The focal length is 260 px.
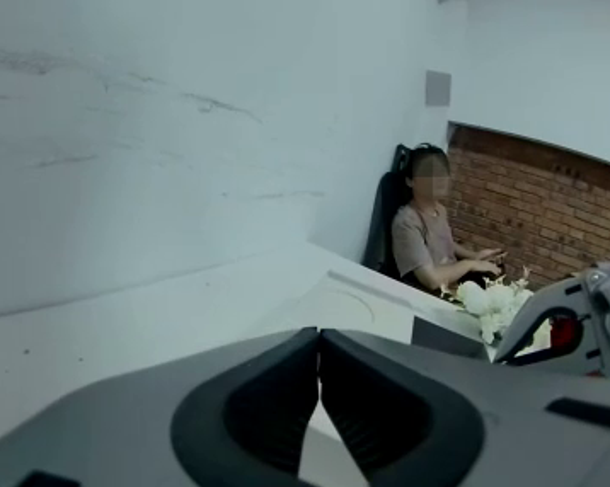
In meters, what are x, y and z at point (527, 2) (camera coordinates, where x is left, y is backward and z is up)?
(-1.408, -0.844, 1.461)

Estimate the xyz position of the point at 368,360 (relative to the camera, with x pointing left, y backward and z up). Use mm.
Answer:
(-20, -79, -37)

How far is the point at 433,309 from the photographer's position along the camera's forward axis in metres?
0.520

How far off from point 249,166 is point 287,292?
0.812 feet

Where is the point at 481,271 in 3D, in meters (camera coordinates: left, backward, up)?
(-0.772, -1.005, -0.146)

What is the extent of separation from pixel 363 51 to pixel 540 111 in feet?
4.141

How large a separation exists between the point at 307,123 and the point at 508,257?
164.0 centimetres

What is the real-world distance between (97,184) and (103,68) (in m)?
0.141

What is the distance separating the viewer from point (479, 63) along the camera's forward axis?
113.4 centimetres

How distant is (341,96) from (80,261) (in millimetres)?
675

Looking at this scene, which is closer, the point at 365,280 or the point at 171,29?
the point at 171,29

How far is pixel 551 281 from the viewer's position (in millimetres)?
1289

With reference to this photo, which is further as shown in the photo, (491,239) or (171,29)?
(491,239)

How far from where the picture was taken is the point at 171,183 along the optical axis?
356mm

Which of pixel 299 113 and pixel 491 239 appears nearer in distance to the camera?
pixel 299 113

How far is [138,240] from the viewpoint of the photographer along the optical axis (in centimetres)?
34.8

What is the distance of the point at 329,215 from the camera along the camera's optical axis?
81.7cm

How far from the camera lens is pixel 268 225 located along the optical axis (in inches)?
22.99

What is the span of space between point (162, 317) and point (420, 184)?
3.593 ft

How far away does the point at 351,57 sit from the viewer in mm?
587

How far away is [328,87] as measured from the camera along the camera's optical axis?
1.839ft

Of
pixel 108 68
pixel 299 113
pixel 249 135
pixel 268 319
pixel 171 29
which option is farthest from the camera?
pixel 299 113

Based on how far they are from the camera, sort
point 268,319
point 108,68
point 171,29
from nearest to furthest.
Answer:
point 108,68 → point 171,29 → point 268,319
